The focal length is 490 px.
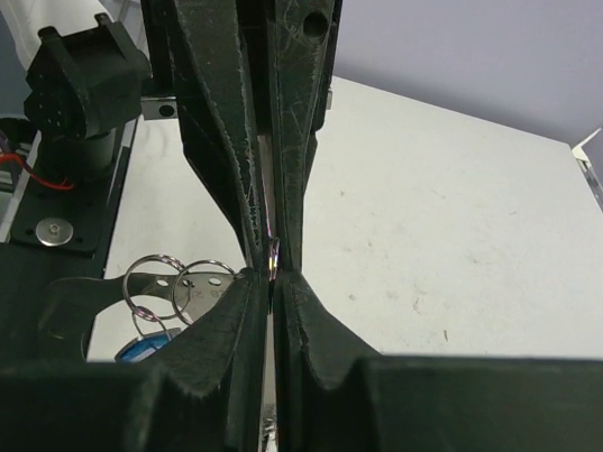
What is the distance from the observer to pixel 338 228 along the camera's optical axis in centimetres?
54.9

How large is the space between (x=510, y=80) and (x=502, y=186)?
0.590ft

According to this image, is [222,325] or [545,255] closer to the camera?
[222,325]

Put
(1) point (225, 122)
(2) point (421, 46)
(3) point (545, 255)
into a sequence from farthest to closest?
(2) point (421, 46) → (3) point (545, 255) → (1) point (225, 122)

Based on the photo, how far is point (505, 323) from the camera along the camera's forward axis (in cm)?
56.4

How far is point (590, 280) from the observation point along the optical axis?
66.8 centimetres

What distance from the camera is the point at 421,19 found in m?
0.671

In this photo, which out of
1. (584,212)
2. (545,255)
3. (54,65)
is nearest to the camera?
(54,65)

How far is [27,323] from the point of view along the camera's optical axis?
1.195ft

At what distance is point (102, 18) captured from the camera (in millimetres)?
367

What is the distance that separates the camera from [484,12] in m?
0.668

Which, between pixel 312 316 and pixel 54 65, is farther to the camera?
pixel 54 65

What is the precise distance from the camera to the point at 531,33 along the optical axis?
697 millimetres

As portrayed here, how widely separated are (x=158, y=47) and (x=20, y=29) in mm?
238

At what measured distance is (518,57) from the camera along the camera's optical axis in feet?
2.402

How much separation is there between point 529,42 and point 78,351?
2.312ft

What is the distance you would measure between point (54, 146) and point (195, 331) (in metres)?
0.384

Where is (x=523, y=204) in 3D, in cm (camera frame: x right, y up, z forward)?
(31.8, 3.1, 71.2)

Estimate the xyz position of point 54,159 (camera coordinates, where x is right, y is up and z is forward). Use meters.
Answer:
(-0.222, 0.059, 0.426)

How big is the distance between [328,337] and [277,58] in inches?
3.55

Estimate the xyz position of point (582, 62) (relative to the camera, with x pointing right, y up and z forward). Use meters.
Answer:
(0.421, 0.246, 0.743)

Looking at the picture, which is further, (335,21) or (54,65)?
(54,65)

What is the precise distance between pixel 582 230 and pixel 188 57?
2.402ft
